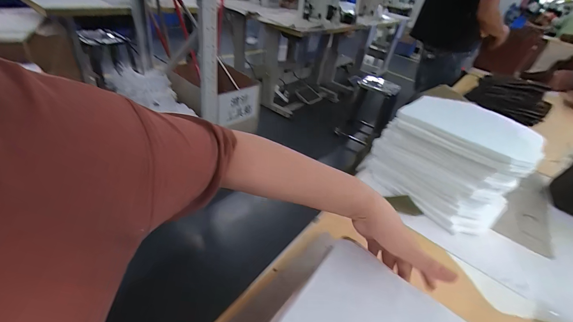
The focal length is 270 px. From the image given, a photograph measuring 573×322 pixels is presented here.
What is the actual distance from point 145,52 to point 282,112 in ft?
3.712

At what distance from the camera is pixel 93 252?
20.0 centimetres

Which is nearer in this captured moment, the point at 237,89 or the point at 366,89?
the point at 237,89

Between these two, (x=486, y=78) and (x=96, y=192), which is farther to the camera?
(x=486, y=78)

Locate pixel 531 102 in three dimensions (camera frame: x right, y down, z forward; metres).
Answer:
(0.917, -0.219, 1.009)

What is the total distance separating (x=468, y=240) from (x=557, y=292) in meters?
0.138

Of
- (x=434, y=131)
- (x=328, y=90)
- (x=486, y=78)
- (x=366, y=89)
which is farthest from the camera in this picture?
(x=328, y=90)

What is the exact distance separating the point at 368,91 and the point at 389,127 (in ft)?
5.904

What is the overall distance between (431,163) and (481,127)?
0.180 metres

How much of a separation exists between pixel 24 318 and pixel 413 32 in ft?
9.064

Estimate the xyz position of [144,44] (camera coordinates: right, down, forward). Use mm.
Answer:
(-826, -678, 1568)

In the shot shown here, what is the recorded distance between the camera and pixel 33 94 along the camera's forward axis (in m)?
0.161

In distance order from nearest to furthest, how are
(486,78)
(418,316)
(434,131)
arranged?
(418,316)
(434,131)
(486,78)

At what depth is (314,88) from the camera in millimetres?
2769

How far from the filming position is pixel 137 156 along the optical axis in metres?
0.222

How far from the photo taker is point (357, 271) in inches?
12.99

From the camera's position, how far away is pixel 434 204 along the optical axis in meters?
0.523

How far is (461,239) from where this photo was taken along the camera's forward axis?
19.99 inches

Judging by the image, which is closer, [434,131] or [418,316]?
[418,316]

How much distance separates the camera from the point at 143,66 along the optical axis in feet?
5.515

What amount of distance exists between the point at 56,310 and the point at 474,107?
737 millimetres

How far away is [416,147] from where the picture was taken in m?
0.521

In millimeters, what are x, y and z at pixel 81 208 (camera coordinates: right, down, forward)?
(-145, 33, 190)
